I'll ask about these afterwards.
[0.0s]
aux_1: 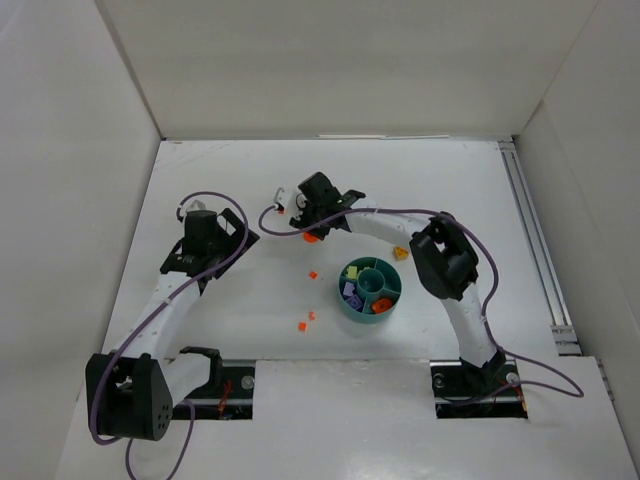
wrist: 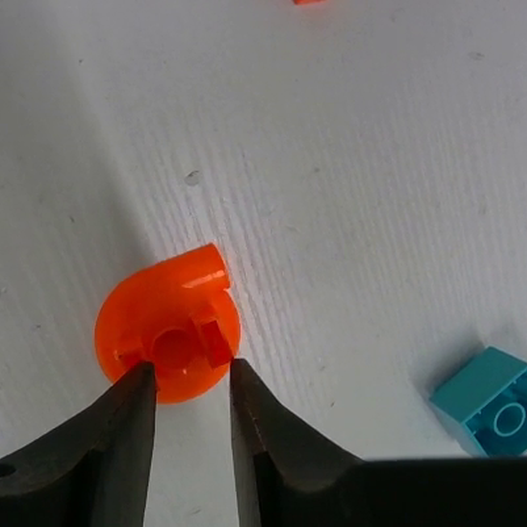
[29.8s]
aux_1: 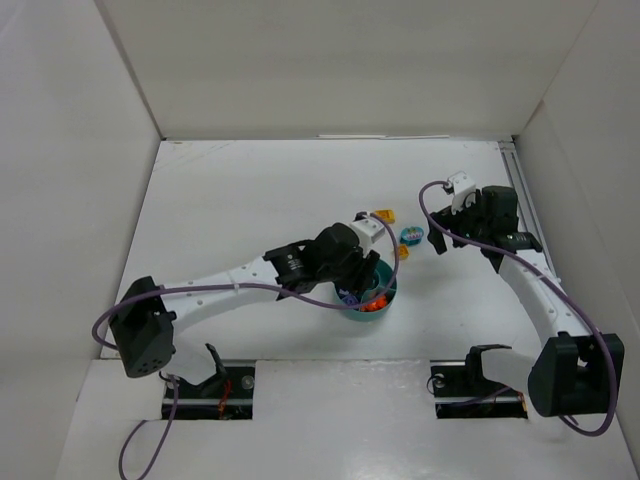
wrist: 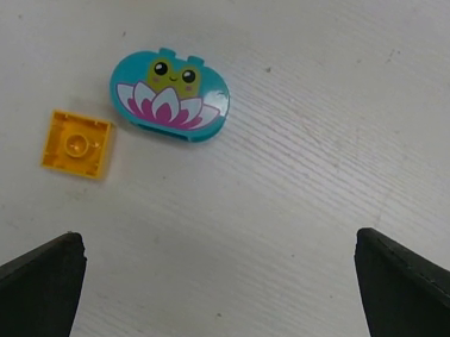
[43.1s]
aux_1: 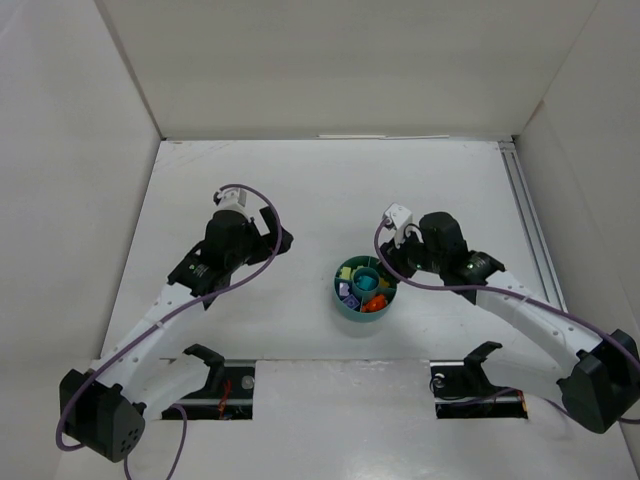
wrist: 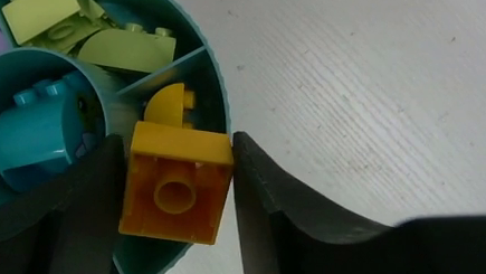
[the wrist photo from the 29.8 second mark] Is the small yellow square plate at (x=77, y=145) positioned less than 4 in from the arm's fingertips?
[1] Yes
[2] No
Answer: 2
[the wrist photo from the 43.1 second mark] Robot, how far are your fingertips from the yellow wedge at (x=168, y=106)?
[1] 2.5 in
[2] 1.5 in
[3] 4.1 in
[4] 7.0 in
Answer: 1
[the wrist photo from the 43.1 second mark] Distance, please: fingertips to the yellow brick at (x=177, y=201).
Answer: 0.8 in
